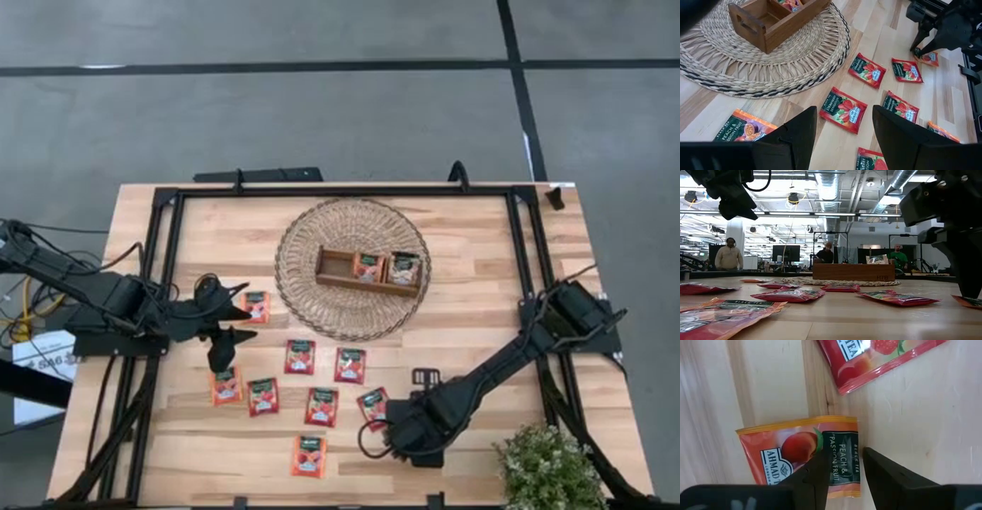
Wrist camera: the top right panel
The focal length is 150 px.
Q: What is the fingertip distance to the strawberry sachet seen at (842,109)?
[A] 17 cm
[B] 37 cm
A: [A] 17 cm
